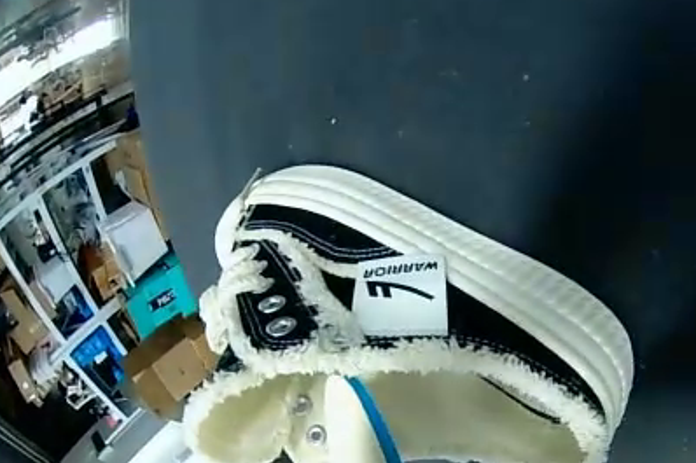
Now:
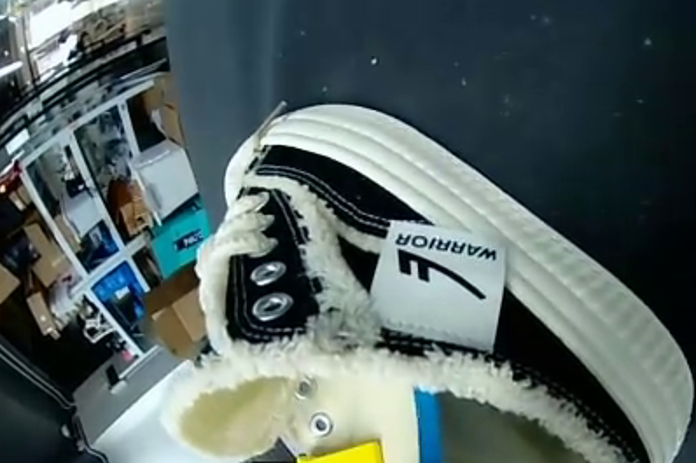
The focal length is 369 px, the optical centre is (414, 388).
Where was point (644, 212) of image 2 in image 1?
[548, 213]
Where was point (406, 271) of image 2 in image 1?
[374, 294]
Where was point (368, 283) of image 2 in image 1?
[349, 304]
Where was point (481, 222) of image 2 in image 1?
[429, 241]
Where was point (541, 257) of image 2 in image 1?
[479, 259]
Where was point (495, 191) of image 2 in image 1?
[436, 218]
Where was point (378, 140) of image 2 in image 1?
[341, 191]
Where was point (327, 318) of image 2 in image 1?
[326, 331]
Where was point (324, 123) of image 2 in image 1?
[296, 182]
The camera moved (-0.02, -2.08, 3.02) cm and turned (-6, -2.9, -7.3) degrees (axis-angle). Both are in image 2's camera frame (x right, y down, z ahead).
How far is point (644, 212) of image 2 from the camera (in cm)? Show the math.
Match in image 1: (548, 213)
Lens distortion: too large to triangulate
Depth ≈ 8.2 cm
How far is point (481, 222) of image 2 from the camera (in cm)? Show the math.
Match in image 1: (429, 241)
Lens distortion: too large to triangulate
Depth ≈ 10.5 cm
